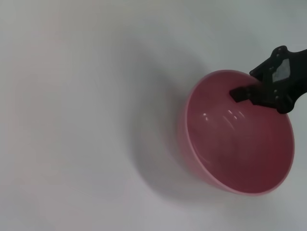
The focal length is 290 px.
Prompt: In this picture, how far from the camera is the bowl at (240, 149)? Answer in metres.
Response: 0.383 m

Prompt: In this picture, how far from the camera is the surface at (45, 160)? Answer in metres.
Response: 0.318 m

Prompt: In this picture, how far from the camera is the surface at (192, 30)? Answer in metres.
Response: 0.412 m

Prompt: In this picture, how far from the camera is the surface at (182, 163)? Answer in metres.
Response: 0.370 m

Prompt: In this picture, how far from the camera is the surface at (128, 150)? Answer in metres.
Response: 0.350 m

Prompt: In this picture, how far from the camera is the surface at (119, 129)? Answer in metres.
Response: 0.351 m

